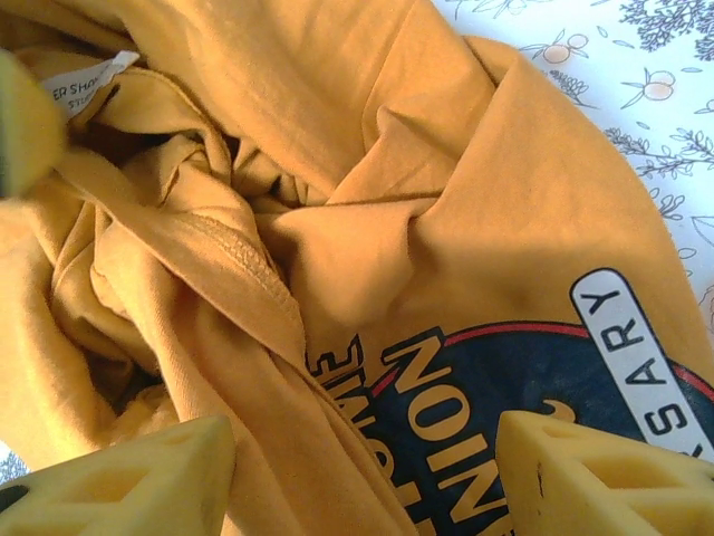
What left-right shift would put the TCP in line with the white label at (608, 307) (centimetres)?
About 8.4 cm right, I think.
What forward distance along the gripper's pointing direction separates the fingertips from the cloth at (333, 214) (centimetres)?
Approximately 6.5 cm.
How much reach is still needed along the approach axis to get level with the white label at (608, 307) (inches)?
Something like 2.2 in.
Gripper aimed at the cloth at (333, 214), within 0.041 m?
Yes
